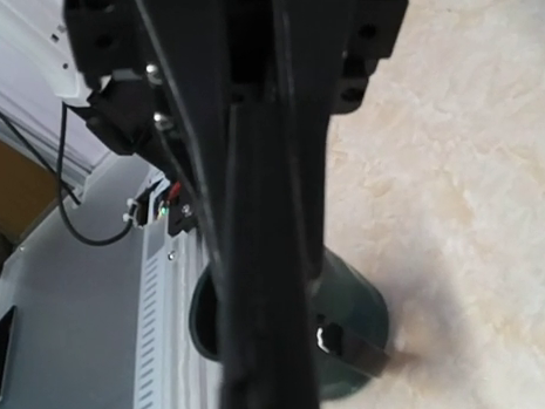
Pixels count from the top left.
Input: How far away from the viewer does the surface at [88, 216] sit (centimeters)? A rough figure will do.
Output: Depth: 80 cm.
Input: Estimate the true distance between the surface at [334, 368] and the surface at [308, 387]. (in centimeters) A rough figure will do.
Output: About 26 cm, straight-line.
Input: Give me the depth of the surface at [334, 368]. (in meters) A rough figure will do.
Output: Looks like 0.32 m.
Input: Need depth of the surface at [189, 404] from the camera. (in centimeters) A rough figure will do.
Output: Depth: 44 cm.
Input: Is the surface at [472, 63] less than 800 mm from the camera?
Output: Yes
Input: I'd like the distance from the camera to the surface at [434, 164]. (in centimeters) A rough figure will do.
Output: Somewhere near 39 cm.
